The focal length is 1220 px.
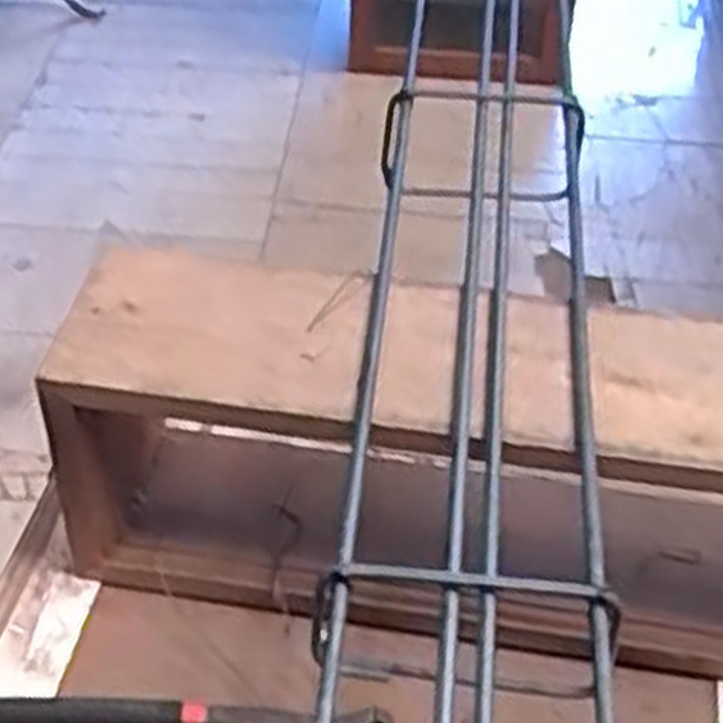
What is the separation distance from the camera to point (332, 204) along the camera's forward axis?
2.45m

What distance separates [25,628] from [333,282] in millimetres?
244

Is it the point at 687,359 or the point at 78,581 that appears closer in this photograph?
the point at 687,359

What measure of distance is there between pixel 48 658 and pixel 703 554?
1.150 feet

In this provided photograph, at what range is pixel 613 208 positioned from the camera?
2578 millimetres

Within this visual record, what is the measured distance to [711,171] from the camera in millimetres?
2676

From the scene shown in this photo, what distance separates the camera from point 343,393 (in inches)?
22.09

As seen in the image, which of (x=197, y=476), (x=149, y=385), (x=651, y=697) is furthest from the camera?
(x=197, y=476)

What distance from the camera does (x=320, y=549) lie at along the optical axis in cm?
65.3

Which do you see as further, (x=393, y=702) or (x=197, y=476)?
(x=197, y=476)

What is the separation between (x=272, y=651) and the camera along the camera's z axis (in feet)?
2.08

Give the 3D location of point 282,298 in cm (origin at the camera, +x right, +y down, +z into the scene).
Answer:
(-3.9, -3.1, 60.3)

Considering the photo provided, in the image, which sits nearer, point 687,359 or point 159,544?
point 687,359

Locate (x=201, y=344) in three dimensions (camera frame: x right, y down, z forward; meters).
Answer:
(-0.076, -0.008, 0.581)

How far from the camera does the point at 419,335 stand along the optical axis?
59.5 cm

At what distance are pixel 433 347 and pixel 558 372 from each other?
0.202ft

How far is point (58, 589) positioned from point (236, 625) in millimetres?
99

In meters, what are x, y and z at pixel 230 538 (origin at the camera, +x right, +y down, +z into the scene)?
(-0.070, 0.095, 0.655)

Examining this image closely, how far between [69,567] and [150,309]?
16.6 cm

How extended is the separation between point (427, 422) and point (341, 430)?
1.52 inches

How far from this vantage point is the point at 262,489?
0.69 m

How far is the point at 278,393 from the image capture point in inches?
22.01

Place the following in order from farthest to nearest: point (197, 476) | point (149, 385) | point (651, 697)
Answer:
point (197, 476), point (651, 697), point (149, 385)
